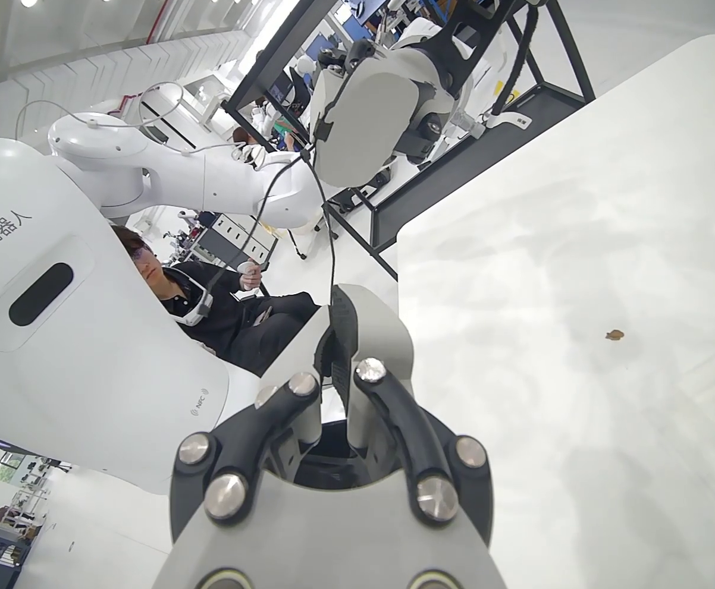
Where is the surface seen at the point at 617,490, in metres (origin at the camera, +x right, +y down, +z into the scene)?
(0.192, 0.145, 0.211)

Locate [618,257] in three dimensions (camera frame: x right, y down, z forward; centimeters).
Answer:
(27.7, -3.8, 30.8)

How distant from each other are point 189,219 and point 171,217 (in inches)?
23.50

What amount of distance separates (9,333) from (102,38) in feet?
17.332

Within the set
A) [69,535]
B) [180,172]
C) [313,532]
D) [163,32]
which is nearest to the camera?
[313,532]

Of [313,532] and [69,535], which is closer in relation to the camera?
[313,532]

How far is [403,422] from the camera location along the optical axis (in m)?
0.071

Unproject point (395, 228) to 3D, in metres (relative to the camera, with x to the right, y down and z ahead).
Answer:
(0.127, -0.229, 1.068)

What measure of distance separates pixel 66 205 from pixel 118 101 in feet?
17.742

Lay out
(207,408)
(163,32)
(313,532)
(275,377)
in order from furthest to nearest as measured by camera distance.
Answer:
1. (163,32)
2. (207,408)
3. (275,377)
4. (313,532)

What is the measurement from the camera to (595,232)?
1.125 ft

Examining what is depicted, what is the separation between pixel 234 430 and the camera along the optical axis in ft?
0.231

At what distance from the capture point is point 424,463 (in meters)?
0.062

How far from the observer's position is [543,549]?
218 mm

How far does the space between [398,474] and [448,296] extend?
0.400 meters

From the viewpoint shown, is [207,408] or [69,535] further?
[69,535]

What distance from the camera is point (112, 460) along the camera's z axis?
12.03 inches

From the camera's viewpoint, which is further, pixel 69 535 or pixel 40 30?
pixel 40 30

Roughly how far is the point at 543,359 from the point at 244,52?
6708mm

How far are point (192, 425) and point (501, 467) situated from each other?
0.359m

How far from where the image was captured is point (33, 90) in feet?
8.361

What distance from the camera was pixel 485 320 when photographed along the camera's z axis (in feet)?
1.231

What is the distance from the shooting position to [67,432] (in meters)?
0.260
